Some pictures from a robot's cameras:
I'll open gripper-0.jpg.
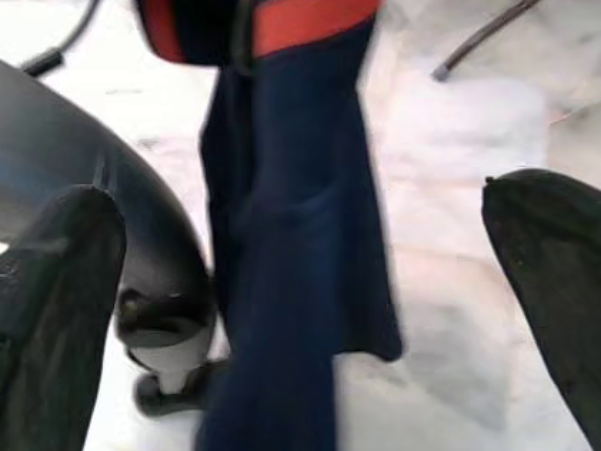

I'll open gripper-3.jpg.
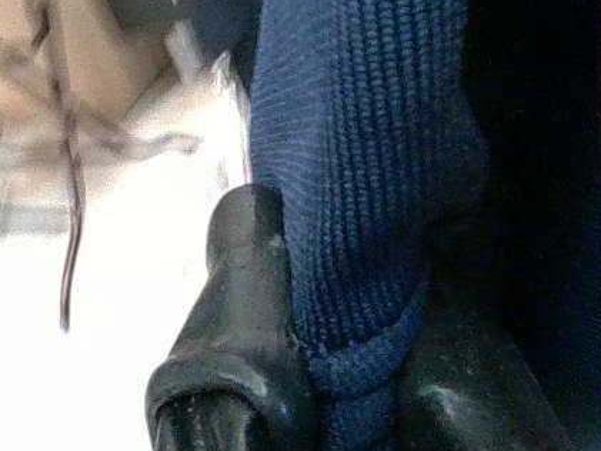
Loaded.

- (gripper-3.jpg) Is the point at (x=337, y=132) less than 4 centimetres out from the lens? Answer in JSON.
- {"result": false}
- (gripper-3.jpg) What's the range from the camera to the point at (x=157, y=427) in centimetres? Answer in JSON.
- {"result_cm": 5.6}
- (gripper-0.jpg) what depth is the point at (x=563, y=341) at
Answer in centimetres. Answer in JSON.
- {"result_cm": 8.8}
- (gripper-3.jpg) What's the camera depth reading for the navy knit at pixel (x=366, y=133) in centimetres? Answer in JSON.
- {"result_cm": 5.6}
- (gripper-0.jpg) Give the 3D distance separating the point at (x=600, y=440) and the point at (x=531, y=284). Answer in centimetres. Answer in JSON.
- {"result_cm": 2.3}
